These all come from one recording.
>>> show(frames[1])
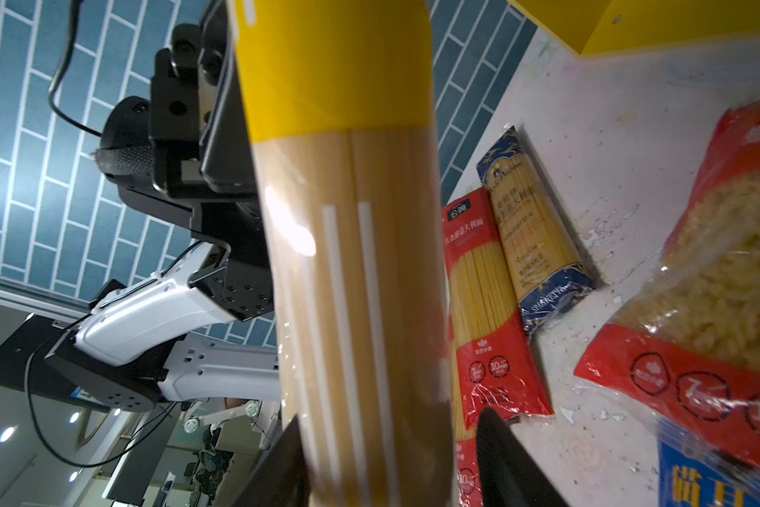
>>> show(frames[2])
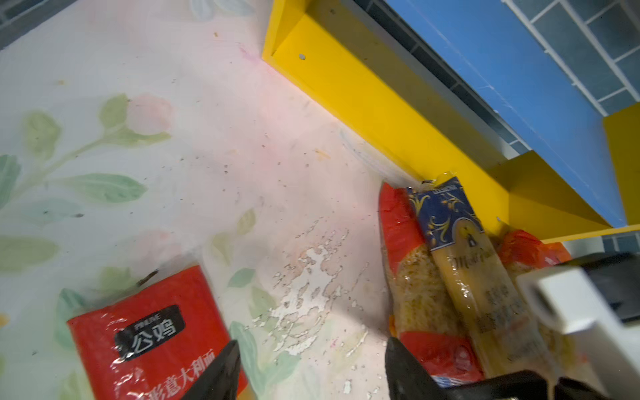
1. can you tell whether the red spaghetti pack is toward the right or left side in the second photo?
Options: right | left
left
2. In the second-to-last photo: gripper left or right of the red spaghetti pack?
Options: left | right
left
